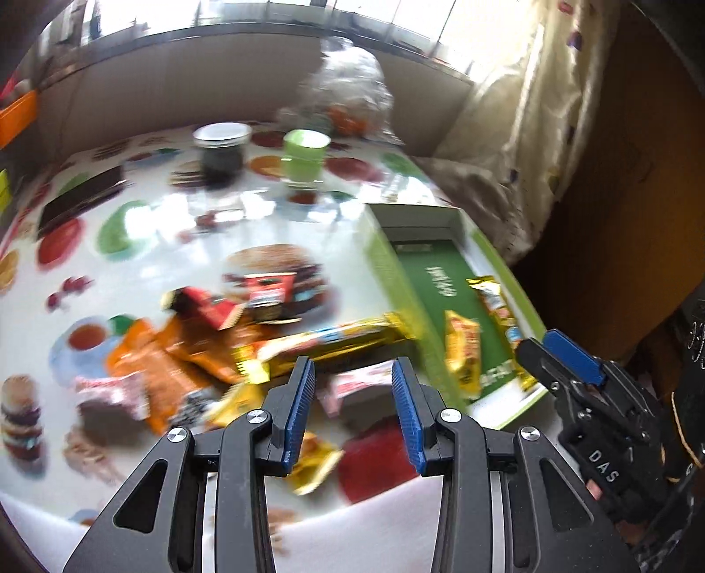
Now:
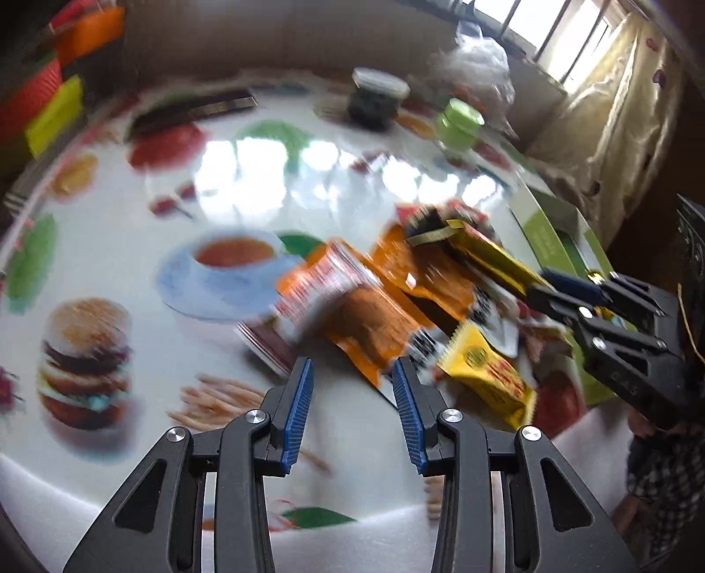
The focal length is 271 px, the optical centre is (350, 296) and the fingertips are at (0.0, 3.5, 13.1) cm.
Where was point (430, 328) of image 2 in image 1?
[203, 390]
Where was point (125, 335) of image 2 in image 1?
[37, 399]
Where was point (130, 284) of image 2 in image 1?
[38, 364]
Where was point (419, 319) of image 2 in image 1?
[196, 381]
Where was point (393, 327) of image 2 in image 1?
[170, 392]
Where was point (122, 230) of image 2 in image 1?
[31, 321]
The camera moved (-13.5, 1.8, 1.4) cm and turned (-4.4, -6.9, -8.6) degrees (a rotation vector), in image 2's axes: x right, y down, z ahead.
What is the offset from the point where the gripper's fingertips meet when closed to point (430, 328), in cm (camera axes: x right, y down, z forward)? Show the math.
Match in image 1: (203, 390)
Lens distortion: too large to triangulate
Estimated depth: about 15.7 cm
Right of the camera: about 4.8 cm
Down from the camera: about 1.9 cm
From the fingertips = (right, down, depth) - fingertips = (4.8, 1.9, 15.7) - (0.0, 3.5, 13.1) = (4.8, -1.6, 2.6) cm
Between the fingers? no
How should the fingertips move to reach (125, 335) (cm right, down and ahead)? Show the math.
Match in image 1: (37, 399)
Lens distortion: too large to triangulate
Estimated depth: about 11.5 cm
Right of the camera: about -12.9 cm
Down from the camera: about 2.2 cm
From the fingertips = (right, down, depth) - fingertips = (-12.9, 2.2, 11.5) - (0.0, 3.5, 13.1) = (-12.9, -1.3, -1.6) cm
Between the fingers? no
